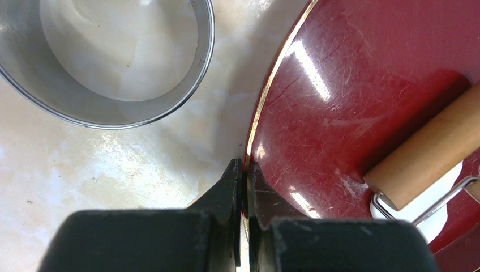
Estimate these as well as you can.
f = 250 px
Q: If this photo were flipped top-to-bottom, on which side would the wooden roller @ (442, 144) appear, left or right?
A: Right
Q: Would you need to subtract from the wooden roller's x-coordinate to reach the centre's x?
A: Yes
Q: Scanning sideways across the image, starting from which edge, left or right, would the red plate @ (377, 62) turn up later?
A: Left
